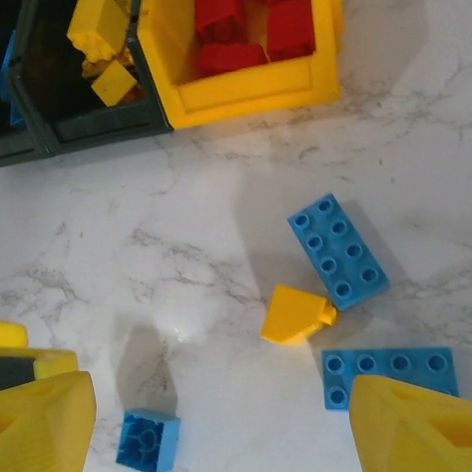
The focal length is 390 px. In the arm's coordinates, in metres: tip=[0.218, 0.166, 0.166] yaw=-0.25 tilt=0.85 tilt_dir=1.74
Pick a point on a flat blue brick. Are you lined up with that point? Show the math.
Flat blue brick: pixel (390, 364)
Going straight down, the gripper lands at: (329, 384)
Gap right in the image ≈ 0.031 m
Gap up in the image ≈ 0.010 m
Image right, in the arm's axes = (cos(yaw), sin(yaw)) = (cos(-0.25), sin(-0.25)) = (0.969, -0.247)
Image up, in the arm's axes = (-sin(yaw), cos(yaw)) = (0.247, 0.969)
Move = gap right × image right + gap up × image up = 0.031 × (0.969, -0.247) + 0.010 × (0.247, 0.969) = (0.033, 0.002) m
New position = tip + move = (0.218, 0.166) + (0.033, 0.002) = (0.251, 0.168) m
Distance to move = √(0.033² + 0.002²) = 0.033 m
Lined up (within 0.02 m)? 0.033 ≥ 0.02, so no
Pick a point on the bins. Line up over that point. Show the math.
Bins: pixel (240, 92)
Going straight down, the gripper lands at: (329, 384)
Gap right in the image ≈ -0.037 m
Gap up in the image ≈ 0.181 m
Image right, in the arm's axes = (cos(yaw), sin(yaw)) = (cos(-0.25), sin(-0.25)) = (0.969, -0.247)
Image up, in the arm's axes = (-sin(yaw), cos(yaw)) = (0.247, 0.969)
Move = gap right × image right + gap up × image up = -0.037 × (0.969, -0.247) + 0.181 × (0.247, 0.969) = (0.009, 0.185) m
New position = tip + move = (0.218, 0.166) + (0.009, 0.185) = (0.227, 0.351) m
Distance to move = √(0.009² + 0.185²) = 0.185 m
Lined up already (within 0.02 m)? 0.185 ≥ 0.02, so no
